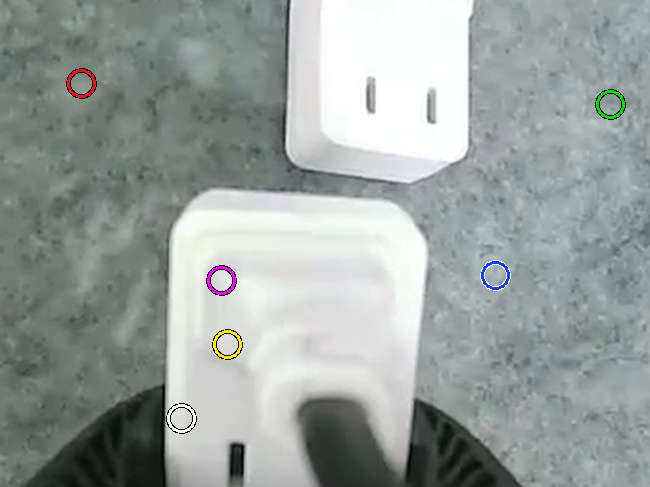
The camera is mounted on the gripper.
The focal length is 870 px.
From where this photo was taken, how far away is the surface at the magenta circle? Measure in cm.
10.2 centimeters
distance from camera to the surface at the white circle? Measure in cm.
10.6 centimeters
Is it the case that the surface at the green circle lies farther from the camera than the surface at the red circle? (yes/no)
yes
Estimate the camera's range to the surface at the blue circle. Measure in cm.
17.5 centimeters
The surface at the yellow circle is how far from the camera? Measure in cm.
10.3 centimeters
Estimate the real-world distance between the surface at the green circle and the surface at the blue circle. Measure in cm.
4.8 centimeters
